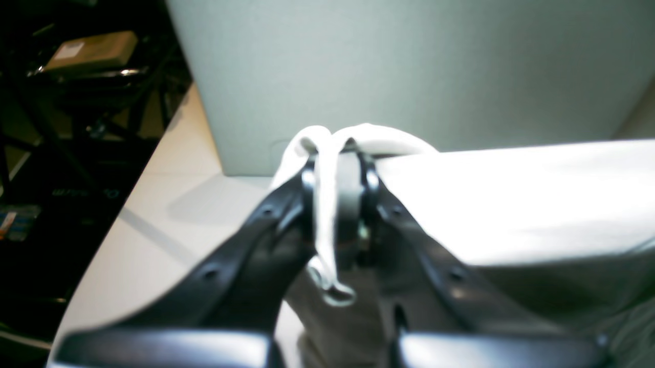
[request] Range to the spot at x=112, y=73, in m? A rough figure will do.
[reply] 0.58 meters
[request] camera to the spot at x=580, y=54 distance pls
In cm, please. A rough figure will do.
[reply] 39 centimeters
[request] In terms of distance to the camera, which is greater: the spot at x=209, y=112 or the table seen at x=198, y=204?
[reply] the table seen at x=198, y=204
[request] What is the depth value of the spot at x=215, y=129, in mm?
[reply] 467 millimeters
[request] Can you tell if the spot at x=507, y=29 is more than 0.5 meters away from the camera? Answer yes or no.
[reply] no
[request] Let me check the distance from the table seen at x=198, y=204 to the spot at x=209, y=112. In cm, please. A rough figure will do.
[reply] 18 centimeters
